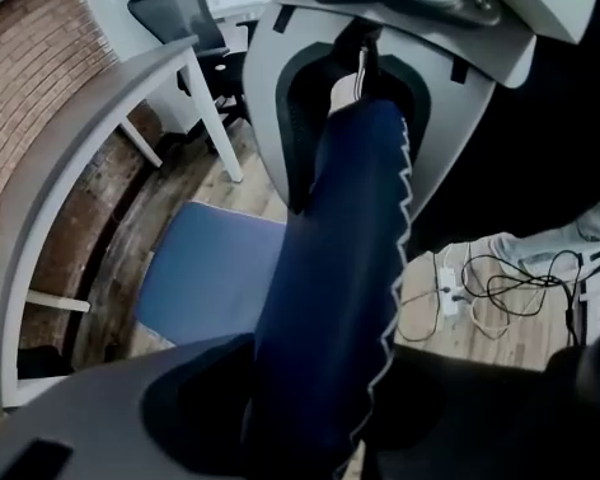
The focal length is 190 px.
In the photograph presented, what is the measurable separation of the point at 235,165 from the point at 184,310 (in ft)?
2.55

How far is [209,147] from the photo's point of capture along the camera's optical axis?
1.11m

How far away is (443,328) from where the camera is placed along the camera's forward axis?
2.373 feet

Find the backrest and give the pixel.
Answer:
[182, 15]

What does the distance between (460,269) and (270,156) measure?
43.38 inches

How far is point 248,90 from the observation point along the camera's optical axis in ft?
0.25

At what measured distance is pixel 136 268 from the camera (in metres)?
0.88

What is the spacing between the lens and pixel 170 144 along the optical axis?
3.894ft

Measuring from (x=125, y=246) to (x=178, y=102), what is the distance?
3.224 ft

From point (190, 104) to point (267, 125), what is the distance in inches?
58.22

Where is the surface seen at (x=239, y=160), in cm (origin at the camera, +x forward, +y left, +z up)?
(110.8, 37.3, 49.7)

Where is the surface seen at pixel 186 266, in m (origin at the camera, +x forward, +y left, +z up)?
(0.481, 0.316, -0.073)

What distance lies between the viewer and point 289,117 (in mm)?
79

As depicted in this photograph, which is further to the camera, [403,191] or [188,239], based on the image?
[188,239]

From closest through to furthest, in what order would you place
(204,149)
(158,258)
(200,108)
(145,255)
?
(158,258) → (200,108) → (145,255) → (204,149)

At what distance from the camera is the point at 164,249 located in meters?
0.50

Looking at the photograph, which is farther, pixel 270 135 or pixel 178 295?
pixel 178 295

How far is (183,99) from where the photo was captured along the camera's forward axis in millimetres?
967
